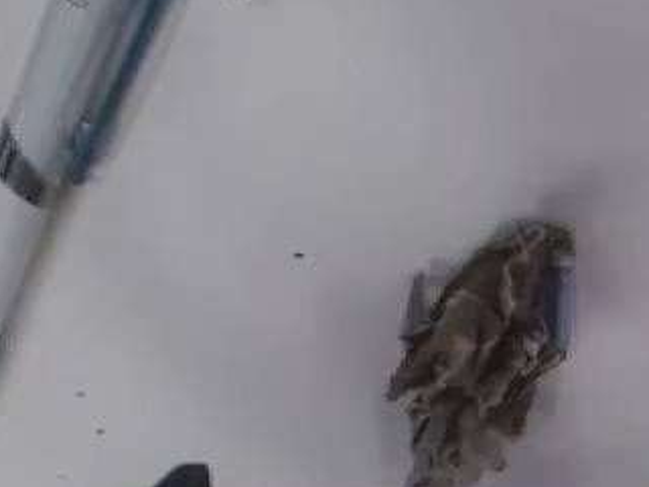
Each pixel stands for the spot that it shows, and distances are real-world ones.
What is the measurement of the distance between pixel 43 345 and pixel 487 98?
92mm

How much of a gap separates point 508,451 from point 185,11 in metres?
0.094

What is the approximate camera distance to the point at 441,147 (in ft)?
0.538

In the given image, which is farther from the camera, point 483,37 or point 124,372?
point 124,372

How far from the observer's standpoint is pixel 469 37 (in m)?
0.158

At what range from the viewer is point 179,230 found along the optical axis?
0.580ft

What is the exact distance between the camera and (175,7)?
16.5 cm

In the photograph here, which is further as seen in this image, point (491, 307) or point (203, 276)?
point (203, 276)

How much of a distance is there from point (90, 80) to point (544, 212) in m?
0.076

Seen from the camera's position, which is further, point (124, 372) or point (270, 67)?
point (124, 372)

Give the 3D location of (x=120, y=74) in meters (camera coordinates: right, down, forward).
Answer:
(-0.032, -0.027, 0.166)

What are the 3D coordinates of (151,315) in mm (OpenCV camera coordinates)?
(-30, 13, 182)

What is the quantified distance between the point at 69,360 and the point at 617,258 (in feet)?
0.327

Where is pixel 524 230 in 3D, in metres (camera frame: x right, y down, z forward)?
(0.033, -0.002, 0.163)

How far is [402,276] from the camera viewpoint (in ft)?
0.562

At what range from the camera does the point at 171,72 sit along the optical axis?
0.554 feet

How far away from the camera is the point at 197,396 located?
7.30 inches

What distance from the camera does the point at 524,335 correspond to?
15.6 centimetres

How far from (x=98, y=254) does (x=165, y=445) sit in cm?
3.8

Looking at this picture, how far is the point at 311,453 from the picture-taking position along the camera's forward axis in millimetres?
185
